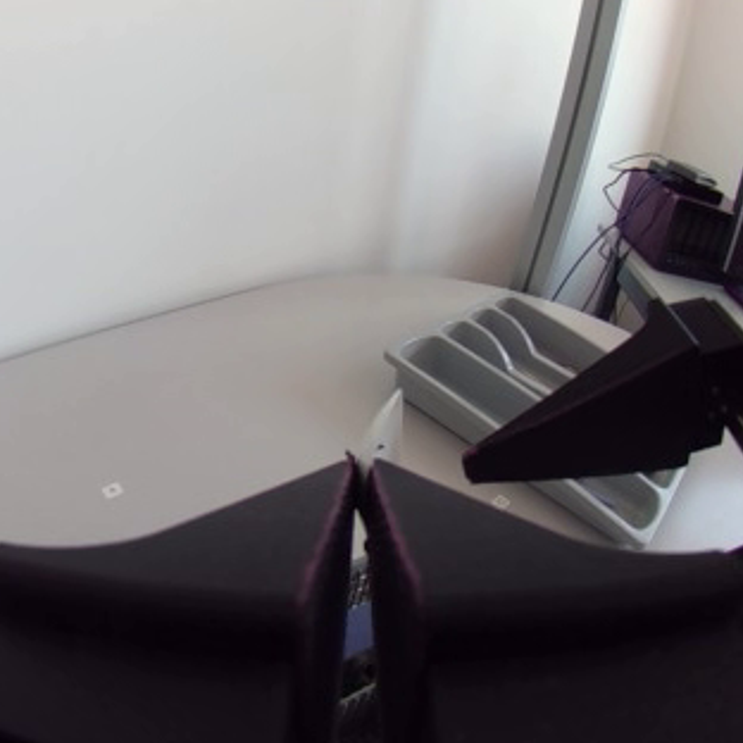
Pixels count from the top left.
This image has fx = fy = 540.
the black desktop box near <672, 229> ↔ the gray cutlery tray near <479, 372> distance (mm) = 827
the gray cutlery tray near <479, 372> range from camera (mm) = 629
